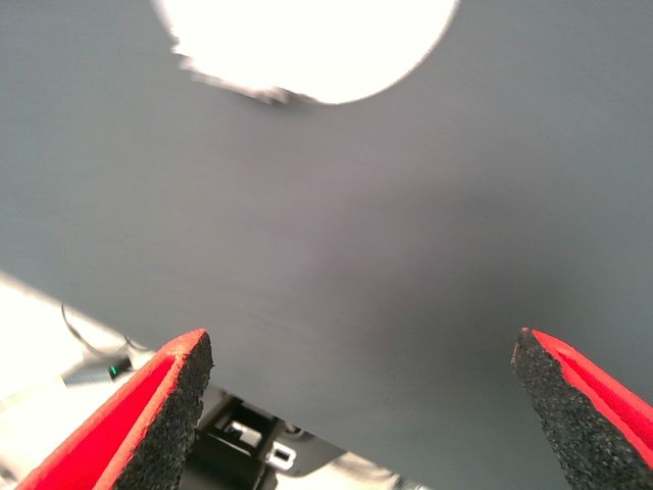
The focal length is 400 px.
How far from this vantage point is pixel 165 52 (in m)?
0.218

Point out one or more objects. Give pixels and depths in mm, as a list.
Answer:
- disc (307, 41): 198 mm

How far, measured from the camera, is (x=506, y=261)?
0.211 m

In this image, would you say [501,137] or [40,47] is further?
[40,47]

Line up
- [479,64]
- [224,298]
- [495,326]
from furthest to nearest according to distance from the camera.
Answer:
1. [224,298]
2. [495,326]
3. [479,64]

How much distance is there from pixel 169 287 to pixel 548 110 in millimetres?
240

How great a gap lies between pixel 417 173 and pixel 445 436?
0.533 feet

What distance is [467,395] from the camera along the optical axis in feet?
0.767

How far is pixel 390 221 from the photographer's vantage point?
218 millimetres

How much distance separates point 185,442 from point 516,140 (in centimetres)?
19.4

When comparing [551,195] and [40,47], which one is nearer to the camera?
[551,195]

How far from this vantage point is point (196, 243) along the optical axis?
245mm

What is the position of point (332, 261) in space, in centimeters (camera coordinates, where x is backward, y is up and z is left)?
(-23.0, -0.5, -0.2)

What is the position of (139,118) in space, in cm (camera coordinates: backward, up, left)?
(-23.3, 8.0, 11.3)

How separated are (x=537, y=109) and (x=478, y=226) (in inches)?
2.48

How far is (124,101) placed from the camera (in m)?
0.232

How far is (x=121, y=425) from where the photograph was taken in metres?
0.066

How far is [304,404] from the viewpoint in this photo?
258 mm
